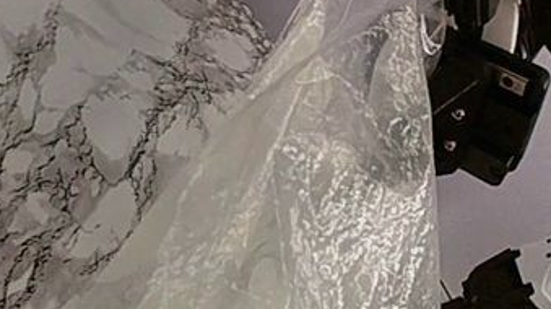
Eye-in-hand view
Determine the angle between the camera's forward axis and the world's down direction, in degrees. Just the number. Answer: 67
